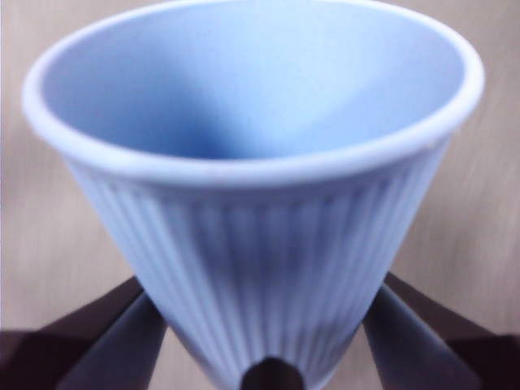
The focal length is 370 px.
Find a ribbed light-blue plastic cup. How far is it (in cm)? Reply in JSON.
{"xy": [253, 145], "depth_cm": 12.1}
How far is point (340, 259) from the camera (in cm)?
6.4
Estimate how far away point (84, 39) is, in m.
0.080
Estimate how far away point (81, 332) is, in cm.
7.8
